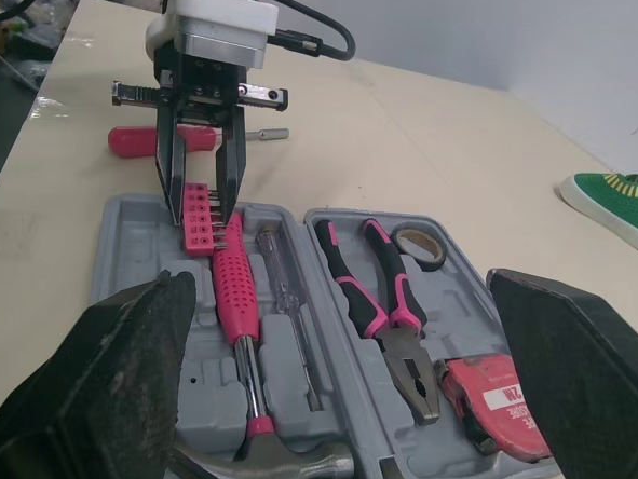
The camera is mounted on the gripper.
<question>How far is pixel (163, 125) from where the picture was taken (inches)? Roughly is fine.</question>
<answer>10 inches</answer>
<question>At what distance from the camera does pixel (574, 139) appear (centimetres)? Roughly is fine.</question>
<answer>73 centimetres</answer>
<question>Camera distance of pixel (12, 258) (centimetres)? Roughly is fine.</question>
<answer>23 centimetres</answer>
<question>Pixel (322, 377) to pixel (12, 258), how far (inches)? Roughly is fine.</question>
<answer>7 inches</answer>
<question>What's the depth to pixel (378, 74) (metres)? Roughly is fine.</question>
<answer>0.70 metres</answer>
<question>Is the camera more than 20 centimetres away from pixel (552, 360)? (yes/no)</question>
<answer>no</answer>
